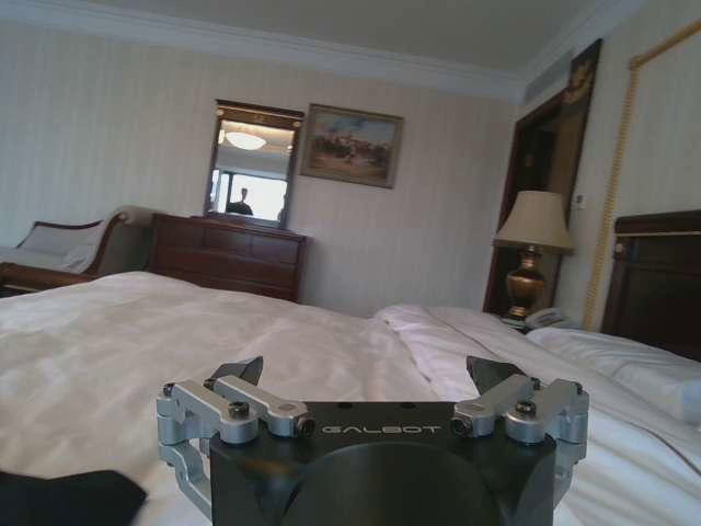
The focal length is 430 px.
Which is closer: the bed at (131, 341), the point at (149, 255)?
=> the bed at (131, 341)
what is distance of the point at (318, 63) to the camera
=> 3.57 m
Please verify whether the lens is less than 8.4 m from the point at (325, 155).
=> yep
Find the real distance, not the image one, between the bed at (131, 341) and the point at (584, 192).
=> 2.38 m
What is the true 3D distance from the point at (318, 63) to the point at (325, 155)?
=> 0.77 m
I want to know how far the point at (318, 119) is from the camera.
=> 3.59 m
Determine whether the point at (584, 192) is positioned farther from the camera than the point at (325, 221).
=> nope
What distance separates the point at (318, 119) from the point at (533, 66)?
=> 1.74 m
